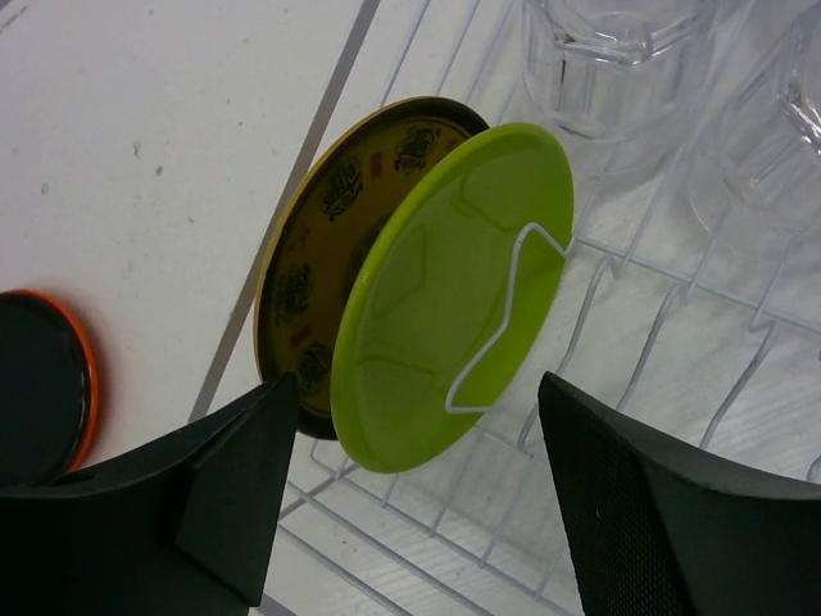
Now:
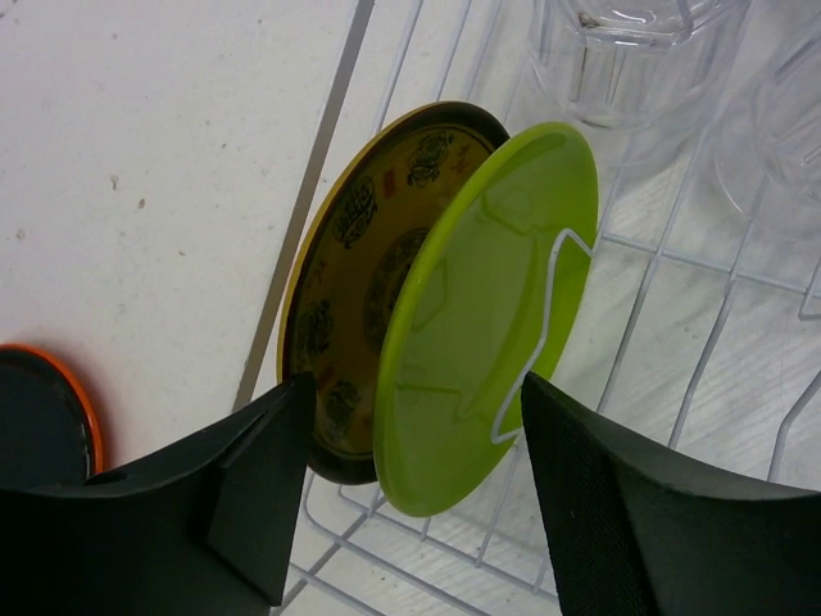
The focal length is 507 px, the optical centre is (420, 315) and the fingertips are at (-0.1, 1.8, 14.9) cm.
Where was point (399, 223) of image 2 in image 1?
[383, 204]
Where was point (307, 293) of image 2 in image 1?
[288, 254]
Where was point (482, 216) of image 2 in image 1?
[455, 202]
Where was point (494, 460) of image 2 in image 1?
[453, 436]
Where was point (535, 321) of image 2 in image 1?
[500, 307]
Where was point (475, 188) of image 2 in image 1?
[441, 171]
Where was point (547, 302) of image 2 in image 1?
[510, 288]
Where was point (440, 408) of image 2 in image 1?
[402, 376]
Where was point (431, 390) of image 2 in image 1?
[395, 359]
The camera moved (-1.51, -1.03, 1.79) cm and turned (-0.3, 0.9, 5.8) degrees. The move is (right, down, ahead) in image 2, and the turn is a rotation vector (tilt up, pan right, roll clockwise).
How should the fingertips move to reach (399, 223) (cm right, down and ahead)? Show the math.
Match in image 1: (383, 204)
Lens distortion: small
Without the rotation = (383, 204) rotated by (0.3, -0.9, -5.8) degrees = (364, 206)
Shift in x = 364 - 399 = -35 px
Pixels from centre = 364 - 420 = -56 px
Depth = (focal length × move right - pixels from centre × move ahead) / shift = (507 × (-1.51) - (-56) × 1.79) / (-35) = (-765.57 - (-100.24)) / (-35) = -665.33 / (-35) = 19.0 cm
Right of the camera = (x - centre x) × depth / focal length = (399 - 420) × 19.0 / 507 = -0.8 cm
Down from the camera = (y - centre y) × depth / focal length = (223 - 315) × 19.0 / 507 = -3.4 cm
From the fingertips = (right, down, depth) - fingertips = (-0.8, -3.4, 19.0) - (-0.1, 1.8, 14.9) = (-0.7, -5.2, 4.1) cm
If I closed now, would that point be between the fingertips? no
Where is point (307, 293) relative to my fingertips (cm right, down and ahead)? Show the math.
Match in image 1: (288, 254)
Lens distortion: small
Without the rotation = (288, 254) rotated by (0.3, -0.9, -5.8) degrees = (274, 265)
Shift in x = 274 - 307 = -33 px
Pixels from centre = 274 - 420 = -146 px
Depth = (focal length × move right - pixels from centre × move ahead) / shift = (507 × (-1.51) - (-146) × 1.79) / (-33) = (-765.57 - (-261.34)) / (-33) = -504.23 / (-33) = 15.3 cm
Right of the camera = (x - centre x) × depth / focal length = (307 - 420) × 15.3 / 507 = -3.4 cm
Down from the camera = (y - centre y) × depth / focal length = (293 - 315) × 15.3 / 507 = -0.7 cm
From the fingertips = (right, down, depth) - fingertips = (-3.4, -0.7, 15.3) - (-0.1, 1.8, 14.9) = (-3.3, -2.5, 0.4) cm
If I closed now, would that point be between the fingertips? no
